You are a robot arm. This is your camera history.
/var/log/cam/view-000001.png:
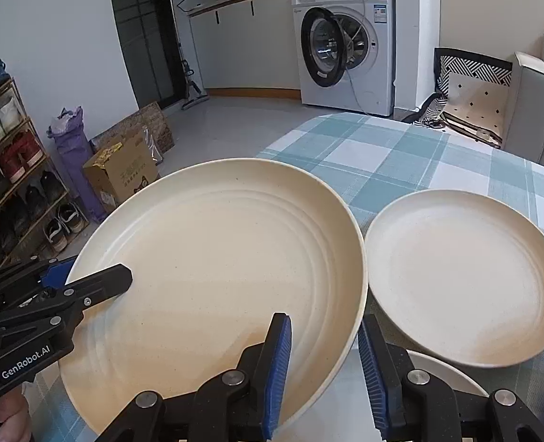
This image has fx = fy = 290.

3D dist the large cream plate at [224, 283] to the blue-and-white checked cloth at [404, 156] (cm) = 32.8
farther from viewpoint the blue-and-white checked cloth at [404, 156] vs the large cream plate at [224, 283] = blue-and-white checked cloth
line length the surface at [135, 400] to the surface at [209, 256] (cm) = 12.6
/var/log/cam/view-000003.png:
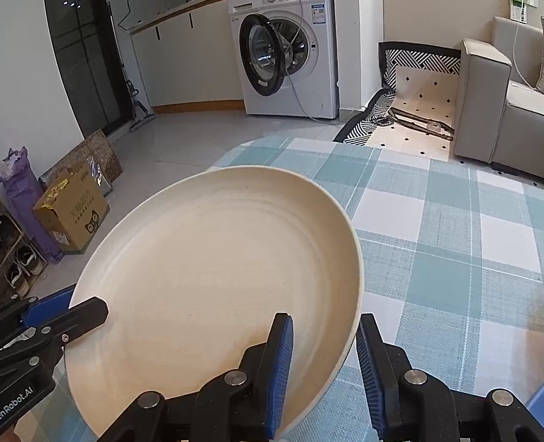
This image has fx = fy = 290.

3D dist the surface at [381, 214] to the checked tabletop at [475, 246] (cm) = 11.5
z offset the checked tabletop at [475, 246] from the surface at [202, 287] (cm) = 7.6
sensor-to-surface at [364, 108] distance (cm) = 151.1
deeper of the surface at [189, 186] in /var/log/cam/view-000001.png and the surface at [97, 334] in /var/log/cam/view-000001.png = surface at [189, 186] in /var/log/cam/view-000001.png
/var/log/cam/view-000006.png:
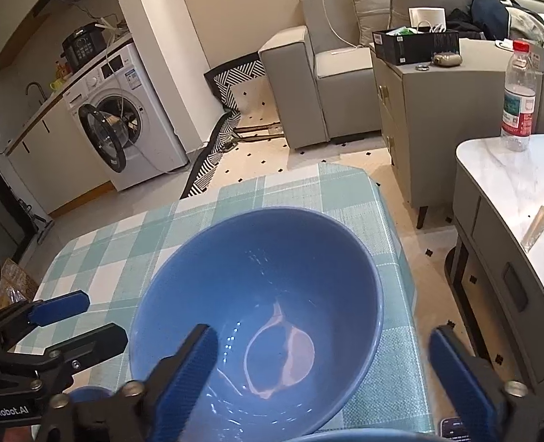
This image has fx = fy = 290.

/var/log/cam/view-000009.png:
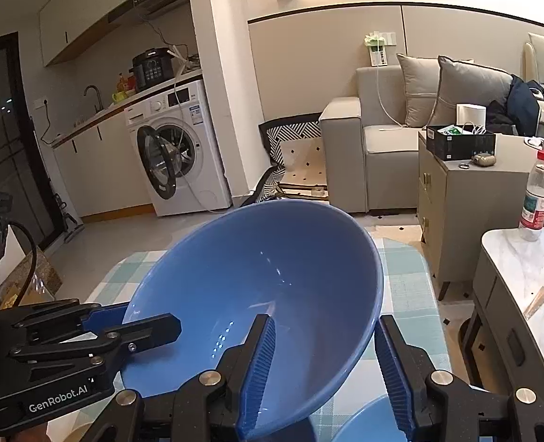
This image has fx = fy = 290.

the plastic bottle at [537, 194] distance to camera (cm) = 44.5
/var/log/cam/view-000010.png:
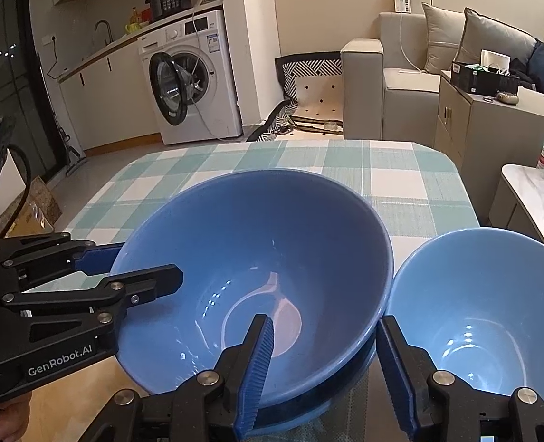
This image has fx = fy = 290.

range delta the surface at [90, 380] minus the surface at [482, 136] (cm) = -37.1
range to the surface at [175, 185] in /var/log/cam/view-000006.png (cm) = 159.8
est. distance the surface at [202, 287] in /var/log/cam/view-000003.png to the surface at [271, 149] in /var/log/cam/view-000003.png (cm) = 34.0
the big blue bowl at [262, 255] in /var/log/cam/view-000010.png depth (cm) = 22.7
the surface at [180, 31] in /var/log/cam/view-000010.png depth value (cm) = 138.7
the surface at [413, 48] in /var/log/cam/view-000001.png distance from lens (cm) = 120.6
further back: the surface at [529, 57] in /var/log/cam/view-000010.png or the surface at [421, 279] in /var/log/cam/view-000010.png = surface at [529, 57] in /var/log/cam/view-000010.png
